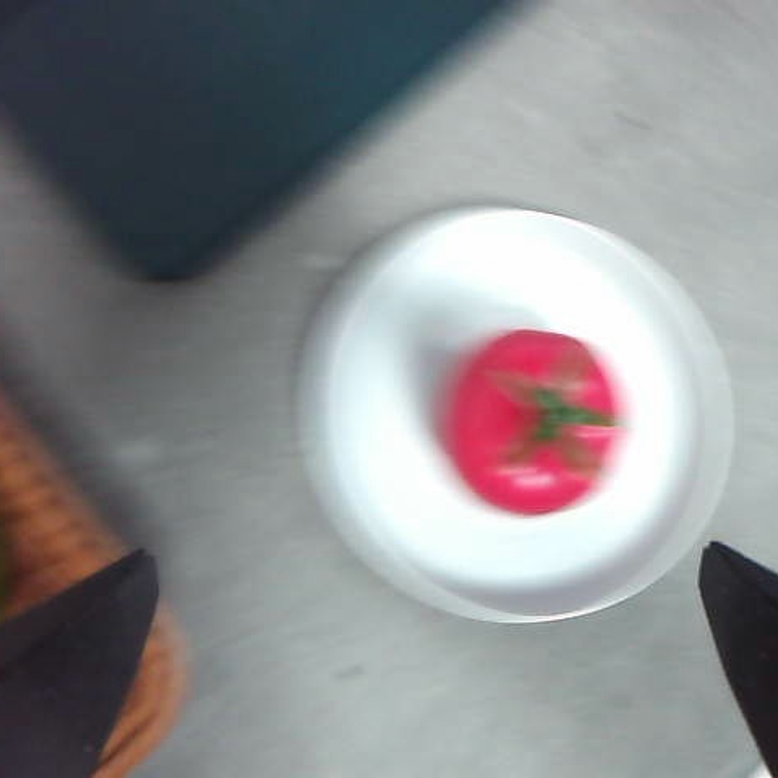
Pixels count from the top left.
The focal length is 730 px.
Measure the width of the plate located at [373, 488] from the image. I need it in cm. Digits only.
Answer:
20.6
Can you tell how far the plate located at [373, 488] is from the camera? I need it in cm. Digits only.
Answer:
33.5
